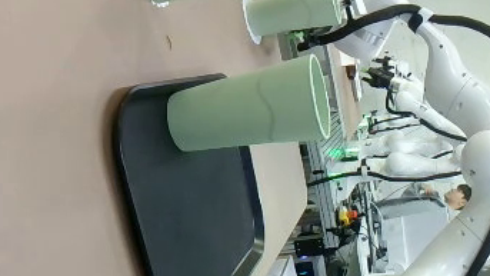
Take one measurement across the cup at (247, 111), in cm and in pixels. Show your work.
Actual size ~ 6.8 cm
Edges: (241, 77), (254, 144)
Size in the image = sqrt((254 - 241)**2 + (144 - 77)**2) = 68 px
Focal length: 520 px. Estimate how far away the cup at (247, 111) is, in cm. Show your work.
Depth = focal length * actual size / size in the image = 520 * 6.8 / 68 = 52.0 cm
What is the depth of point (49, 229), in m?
0.336
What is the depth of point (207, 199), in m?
0.607
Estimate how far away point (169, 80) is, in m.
0.546
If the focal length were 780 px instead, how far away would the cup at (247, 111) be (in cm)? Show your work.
Depth = focal length * actual size / size in the image = 780 * 6.8 / 68 = 78.0 cm
